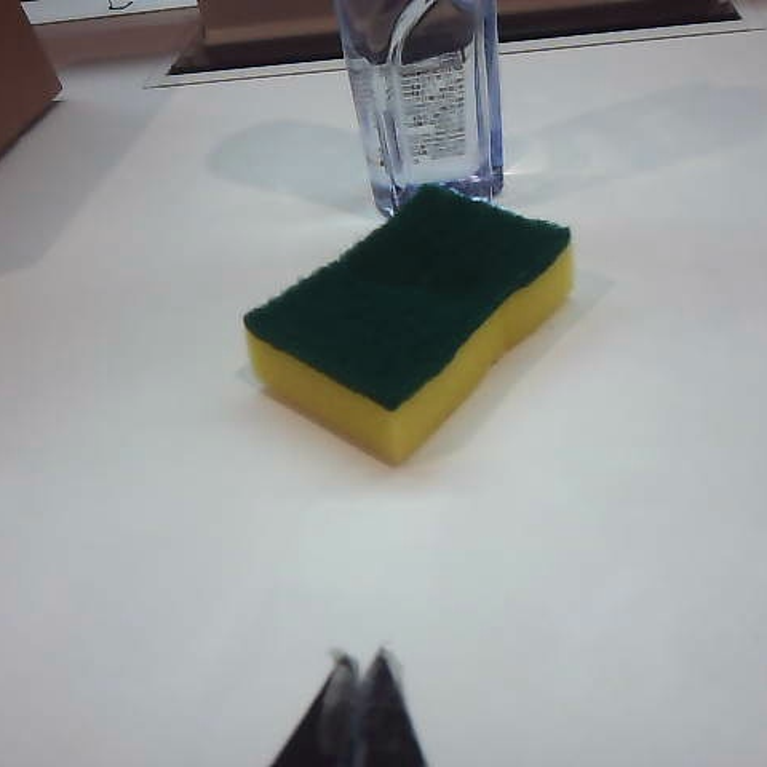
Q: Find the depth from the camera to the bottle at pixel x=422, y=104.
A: roughly 29.0 cm
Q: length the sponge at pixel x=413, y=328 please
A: roughly 10.8 cm
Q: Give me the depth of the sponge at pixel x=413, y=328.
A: roughly 23.9 cm
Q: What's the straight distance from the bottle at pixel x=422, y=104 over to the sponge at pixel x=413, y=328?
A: roughly 10.6 cm
